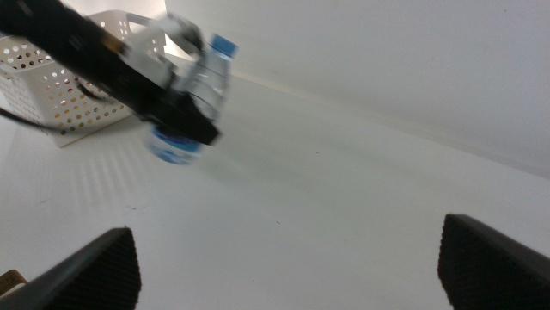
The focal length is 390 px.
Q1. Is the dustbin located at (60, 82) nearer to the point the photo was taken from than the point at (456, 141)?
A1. yep

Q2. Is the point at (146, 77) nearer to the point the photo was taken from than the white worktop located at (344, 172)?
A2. yep

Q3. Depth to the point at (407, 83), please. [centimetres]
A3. 68.5 centimetres

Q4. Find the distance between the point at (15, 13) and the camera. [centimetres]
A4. 33.6 centimetres

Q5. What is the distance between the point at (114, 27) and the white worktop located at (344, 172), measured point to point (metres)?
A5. 0.560 metres

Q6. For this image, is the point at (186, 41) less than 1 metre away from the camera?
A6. yep

